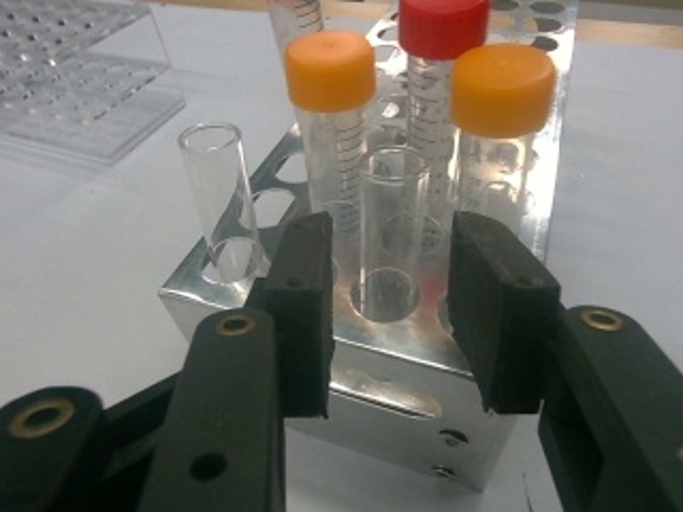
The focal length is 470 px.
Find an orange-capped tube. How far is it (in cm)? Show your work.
Location: (504, 73)
Endpoints: (474, 210), (512, 46)
Apparent size = √((512 - 474)² + (210 - 46)²) = 168 px
Physical size ≈ 3.5 cm
Distance from the camera = focal length × physical size / apparent size = 470 × 3.5 / 168 = 9.8 cm
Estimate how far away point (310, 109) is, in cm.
10.8
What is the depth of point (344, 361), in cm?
12.8
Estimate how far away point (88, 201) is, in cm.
28.1
